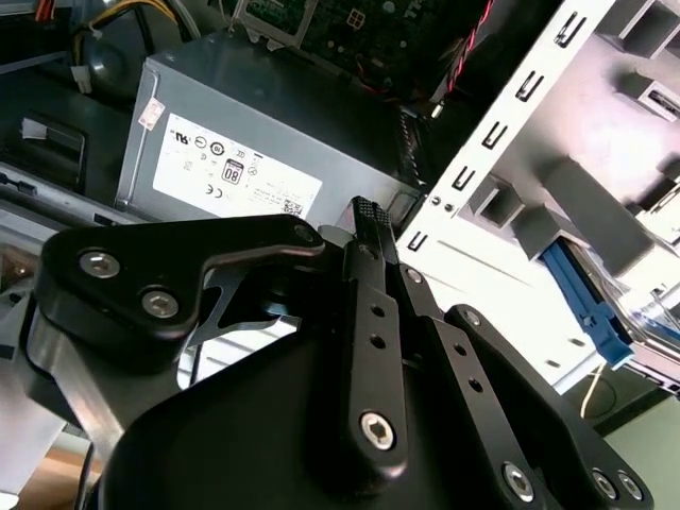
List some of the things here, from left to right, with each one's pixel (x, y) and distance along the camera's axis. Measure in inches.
gray metal power supply: [224, 124]; 7.6 in
green circuit board: [381, 43]; 11.5 in
red black twisted cable: [470, 40]; 6.3 in
blue plastic bracket: [595, 318]; 11.0 in

